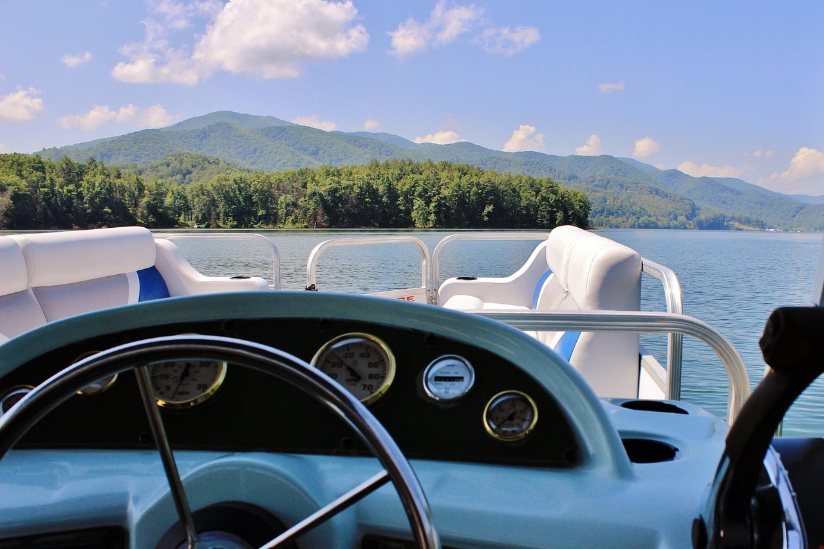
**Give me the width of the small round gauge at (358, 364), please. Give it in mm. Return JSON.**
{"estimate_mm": 97}

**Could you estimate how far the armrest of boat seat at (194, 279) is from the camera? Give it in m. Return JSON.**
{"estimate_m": 3.343}

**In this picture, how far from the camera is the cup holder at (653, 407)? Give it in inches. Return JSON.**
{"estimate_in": 50.3}

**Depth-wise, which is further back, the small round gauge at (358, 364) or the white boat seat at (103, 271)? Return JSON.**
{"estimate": "white boat seat"}

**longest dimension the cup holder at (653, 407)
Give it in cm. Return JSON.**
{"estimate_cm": 9.8}

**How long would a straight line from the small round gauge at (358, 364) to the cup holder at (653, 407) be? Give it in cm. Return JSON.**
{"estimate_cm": 45.1}

